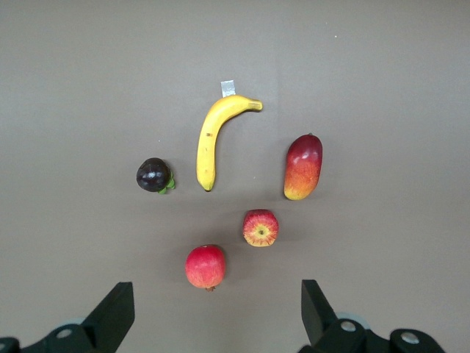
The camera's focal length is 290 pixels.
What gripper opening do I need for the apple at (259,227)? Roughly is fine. Approx. 6 centimetres.
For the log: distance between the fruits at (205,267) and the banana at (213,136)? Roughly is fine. Approx. 23 centimetres.
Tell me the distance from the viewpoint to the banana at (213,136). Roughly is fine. Approx. 51 centimetres.
